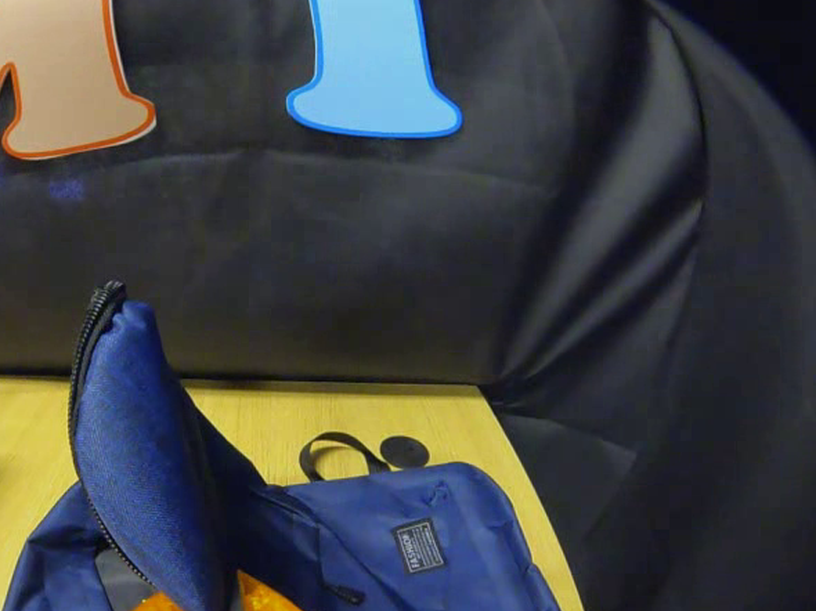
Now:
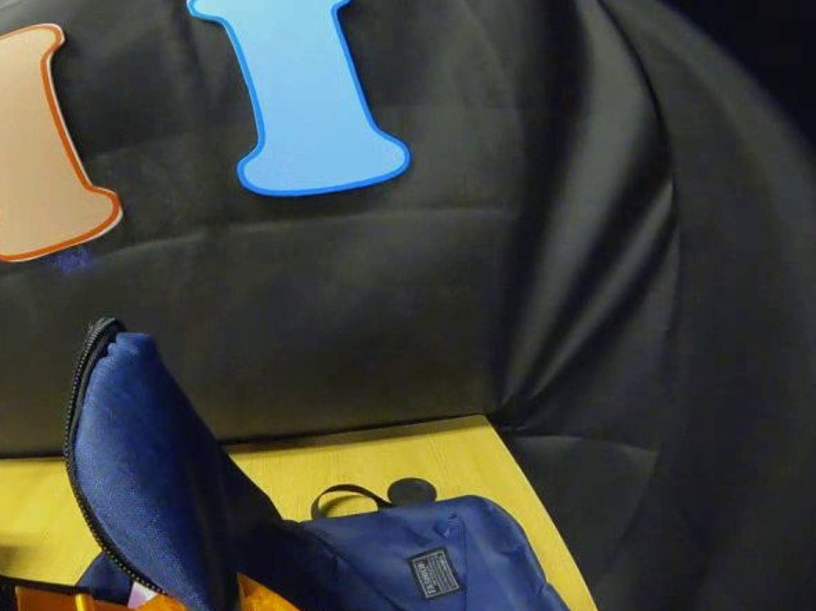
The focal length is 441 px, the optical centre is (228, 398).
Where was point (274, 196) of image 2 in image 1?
[319, 131]
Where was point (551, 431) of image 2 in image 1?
[539, 415]
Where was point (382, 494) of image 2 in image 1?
[374, 448]
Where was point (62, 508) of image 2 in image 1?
[34, 429]
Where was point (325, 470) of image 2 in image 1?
[317, 417]
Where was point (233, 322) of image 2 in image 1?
[248, 251]
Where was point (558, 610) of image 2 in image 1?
[542, 594]
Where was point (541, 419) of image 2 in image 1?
[532, 400]
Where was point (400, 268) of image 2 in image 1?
[429, 224]
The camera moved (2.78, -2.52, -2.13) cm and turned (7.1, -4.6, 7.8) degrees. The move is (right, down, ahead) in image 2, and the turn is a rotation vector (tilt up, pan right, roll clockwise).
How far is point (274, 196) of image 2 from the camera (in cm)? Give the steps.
Same point in image 1: (319, 131)
Lens distortion: too large to triangulate
Depth by eye ≈ 33.5 cm
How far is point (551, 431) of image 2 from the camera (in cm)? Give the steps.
Same point in image 1: (539, 415)
Lens distortion: too large to triangulate
Depth by eye ≈ 45.8 cm
